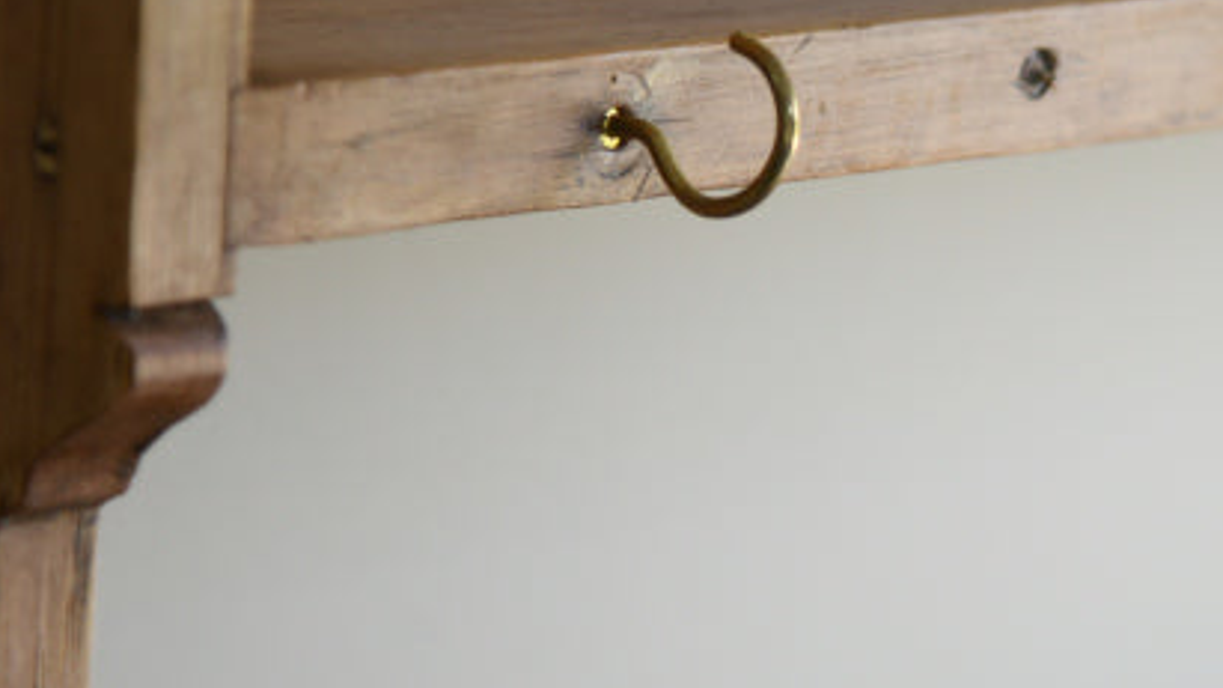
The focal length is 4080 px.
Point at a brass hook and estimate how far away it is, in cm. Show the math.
Position in the image: (665, 153)
Endpoints: (605, 150), (798, 108)
Size in pixels = sqrt((798 - 605)^2 + (150 - 108)^2) = 198 px
Physical size: about 3.7 cm
Depth = focal length * physical size / size in pixels = 4080 * 3.7 / 198 = 76.2 cm
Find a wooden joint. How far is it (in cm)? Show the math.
Position in the image: (135, 403)
Endpoints: (43, 513), (212, 305)
Size in pixels = sqrt((212 - 43)^2 + (513 - 305)^2) = 268 px
Physical size: about 4.7 cm
Depth = focal length * physical size / size in pixels = 4080 * 4.7 / 268 = 71.6 cm
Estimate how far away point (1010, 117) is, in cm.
83.2
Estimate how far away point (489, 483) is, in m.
0.996
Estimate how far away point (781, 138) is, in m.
0.769
